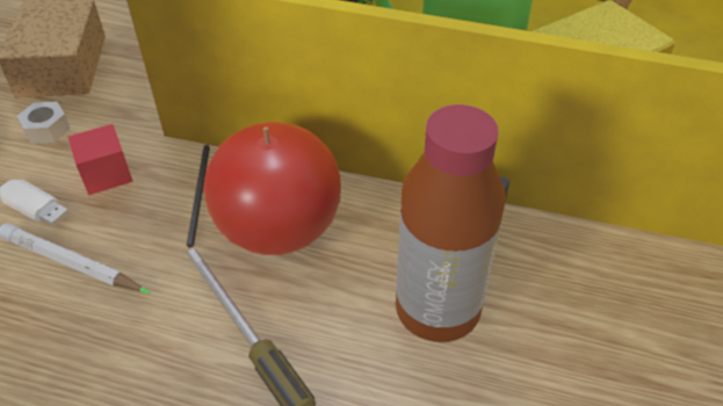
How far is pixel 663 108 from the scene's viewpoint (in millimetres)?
349

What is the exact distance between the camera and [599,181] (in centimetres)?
39.7

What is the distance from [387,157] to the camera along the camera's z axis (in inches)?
16.92

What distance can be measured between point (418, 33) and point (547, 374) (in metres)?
0.19

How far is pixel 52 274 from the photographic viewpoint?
0.40m

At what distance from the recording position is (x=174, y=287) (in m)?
0.39

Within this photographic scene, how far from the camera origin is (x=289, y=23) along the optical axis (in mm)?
376

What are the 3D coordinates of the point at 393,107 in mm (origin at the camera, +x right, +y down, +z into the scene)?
(19, -55, 399)

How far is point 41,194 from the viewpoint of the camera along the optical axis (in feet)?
1.39

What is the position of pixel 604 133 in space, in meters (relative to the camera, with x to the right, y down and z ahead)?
(0.132, -0.037, 0.372)

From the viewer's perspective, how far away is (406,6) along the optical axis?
57.4 centimetres

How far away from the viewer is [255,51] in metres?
0.40

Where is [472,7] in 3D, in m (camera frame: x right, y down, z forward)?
(0.076, -0.133, 0.469)
